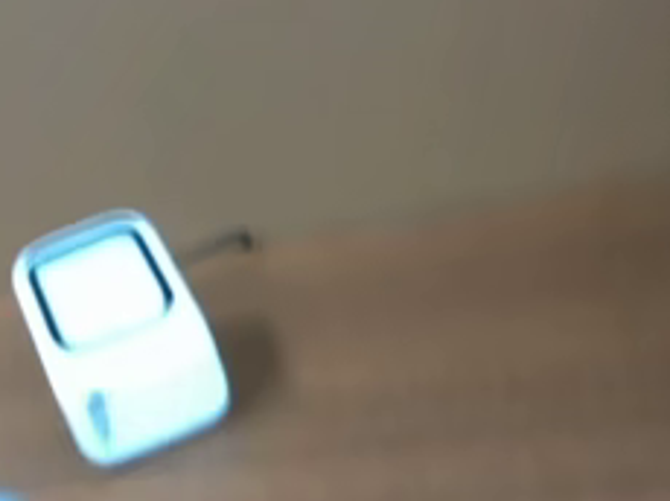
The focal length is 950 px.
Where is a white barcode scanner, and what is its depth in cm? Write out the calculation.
Pixel: (120, 333)
Endpoints: (45, 366), (196, 303)
Size in the image = √((196 - 45)² + (366 - 303)²) = 164 px
Physical size ≈ 8.9 cm
Distance = focal length × physical size / size in the image = 950 × 8.9 / 164 = 51.6 cm
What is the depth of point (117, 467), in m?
0.528
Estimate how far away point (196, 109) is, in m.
0.638
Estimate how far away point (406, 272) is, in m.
0.618
